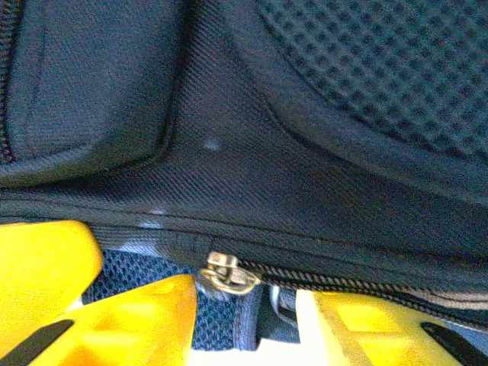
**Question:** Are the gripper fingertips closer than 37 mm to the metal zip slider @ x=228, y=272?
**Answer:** yes

